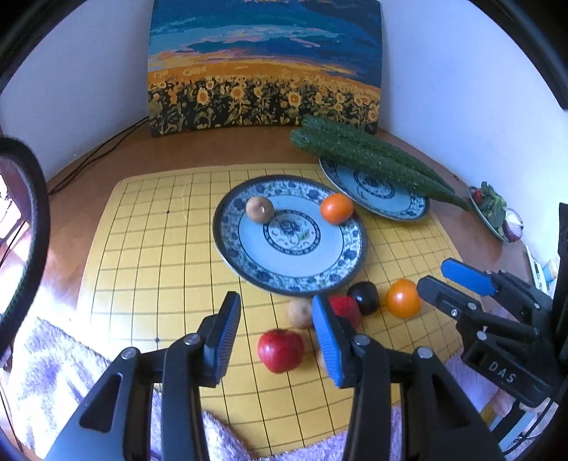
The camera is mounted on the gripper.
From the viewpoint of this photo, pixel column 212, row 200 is 22.9 cm away.
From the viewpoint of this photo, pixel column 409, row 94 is 36.8 cm away.
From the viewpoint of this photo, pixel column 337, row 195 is 20.5 cm away.
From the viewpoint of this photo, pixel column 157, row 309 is 15.0 cm away.
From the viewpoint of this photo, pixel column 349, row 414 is 11.6 cm away.
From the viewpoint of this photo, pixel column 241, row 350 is 14.2 cm away.
